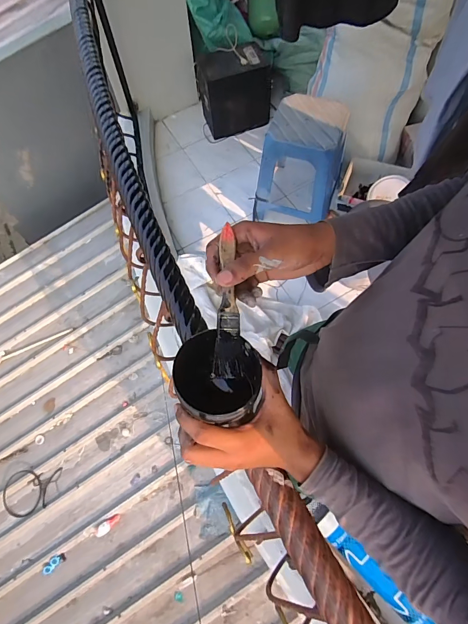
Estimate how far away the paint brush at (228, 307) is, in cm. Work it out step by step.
Edges: (233, 232), (225, 390)
Physical span across the line of sight: about 15.8 cm
Span in pixels = sqrt((233 - 225)^2 + (390 - 232)^2) = 158 px
Focal length: about 350 px
Depth = focal length * physical span / span in pixels = 350 * 15.8 / 158 = 35.0 cm
